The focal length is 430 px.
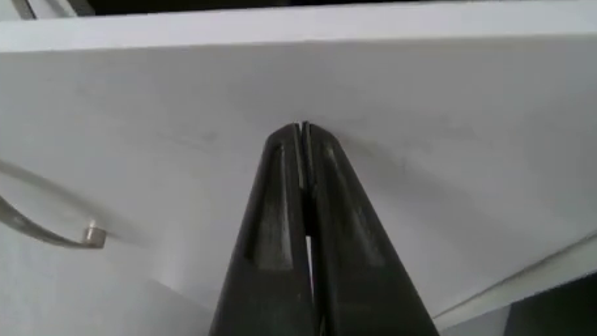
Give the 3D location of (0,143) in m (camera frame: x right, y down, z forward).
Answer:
(-0.124, -0.010, 0.169)

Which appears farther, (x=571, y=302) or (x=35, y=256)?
(x=35, y=256)

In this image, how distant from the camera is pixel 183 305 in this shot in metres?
0.94

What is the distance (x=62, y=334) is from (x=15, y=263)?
0.731 feet

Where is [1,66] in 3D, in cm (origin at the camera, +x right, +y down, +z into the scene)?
(-8.9, -3.1, 12.2)

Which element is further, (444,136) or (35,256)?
(35,256)

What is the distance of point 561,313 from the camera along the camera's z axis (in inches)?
25.25

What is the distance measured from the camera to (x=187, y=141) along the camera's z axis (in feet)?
0.50

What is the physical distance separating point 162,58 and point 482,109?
0.09m

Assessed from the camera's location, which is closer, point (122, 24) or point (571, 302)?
point (122, 24)

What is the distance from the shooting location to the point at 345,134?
5.46 inches

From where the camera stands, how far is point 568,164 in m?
0.14

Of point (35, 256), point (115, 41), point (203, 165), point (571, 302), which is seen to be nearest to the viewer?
point (115, 41)

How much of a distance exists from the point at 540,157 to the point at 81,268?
41.80 inches

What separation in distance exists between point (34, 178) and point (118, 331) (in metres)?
0.86

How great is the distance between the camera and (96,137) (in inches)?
6.17

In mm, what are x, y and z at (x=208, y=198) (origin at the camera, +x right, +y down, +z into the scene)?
(-43, 14, 200)

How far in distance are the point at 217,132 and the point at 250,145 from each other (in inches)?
0.49

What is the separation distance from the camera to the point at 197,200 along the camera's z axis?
0.20 metres

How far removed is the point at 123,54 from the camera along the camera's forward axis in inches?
4.44

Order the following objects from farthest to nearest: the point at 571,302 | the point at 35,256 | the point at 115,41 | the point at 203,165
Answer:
the point at 35,256, the point at 571,302, the point at 203,165, the point at 115,41

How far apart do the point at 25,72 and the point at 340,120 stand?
0.10 meters

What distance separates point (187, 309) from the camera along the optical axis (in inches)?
37.08
